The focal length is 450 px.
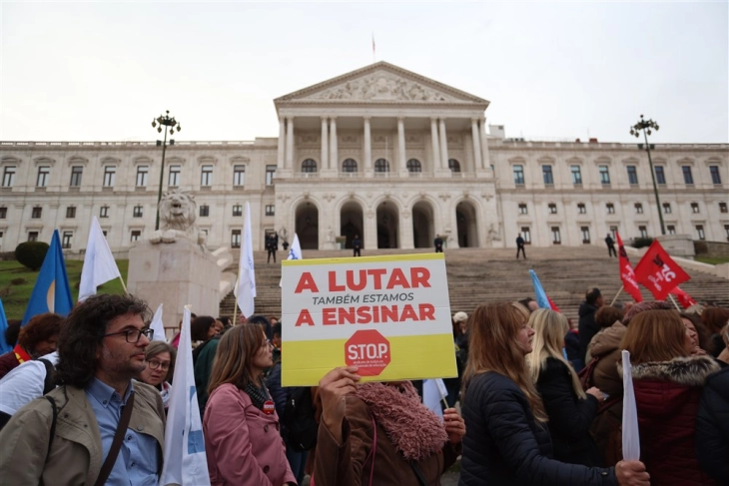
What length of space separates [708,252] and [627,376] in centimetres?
4079

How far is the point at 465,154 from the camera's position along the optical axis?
1845 inches

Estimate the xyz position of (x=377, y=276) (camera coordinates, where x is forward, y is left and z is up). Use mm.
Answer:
(2549, -76, -192)

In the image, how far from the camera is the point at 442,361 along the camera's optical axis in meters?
2.39

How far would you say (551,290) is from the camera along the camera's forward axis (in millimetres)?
18922

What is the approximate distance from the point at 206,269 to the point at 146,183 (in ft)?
133

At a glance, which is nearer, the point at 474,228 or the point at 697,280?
the point at 697,280

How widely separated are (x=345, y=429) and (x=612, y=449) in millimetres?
2394

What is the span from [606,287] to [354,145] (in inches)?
1240

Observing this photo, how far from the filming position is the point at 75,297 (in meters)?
17.7

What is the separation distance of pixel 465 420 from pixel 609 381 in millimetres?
1420

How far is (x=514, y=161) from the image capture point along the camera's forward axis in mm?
48688

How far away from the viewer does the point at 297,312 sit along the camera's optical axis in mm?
2469

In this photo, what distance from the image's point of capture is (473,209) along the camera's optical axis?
42906 mm

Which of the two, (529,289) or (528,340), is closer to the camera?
(528,340)

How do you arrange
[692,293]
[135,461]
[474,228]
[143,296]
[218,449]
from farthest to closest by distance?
[474,228] → [692,293] → [143,296] → [218,449] → [135,461]

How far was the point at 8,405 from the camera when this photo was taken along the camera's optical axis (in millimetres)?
2631

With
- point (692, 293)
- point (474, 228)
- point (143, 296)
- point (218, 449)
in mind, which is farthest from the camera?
point (474, 228)

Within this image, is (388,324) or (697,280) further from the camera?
(697,280)

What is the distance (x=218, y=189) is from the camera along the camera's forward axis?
153 feet

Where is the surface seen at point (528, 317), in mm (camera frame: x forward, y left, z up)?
(3588, -1308, -596)

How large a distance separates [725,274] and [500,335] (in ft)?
78.9

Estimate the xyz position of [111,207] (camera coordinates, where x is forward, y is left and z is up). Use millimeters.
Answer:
(46125, 25904, 3679)
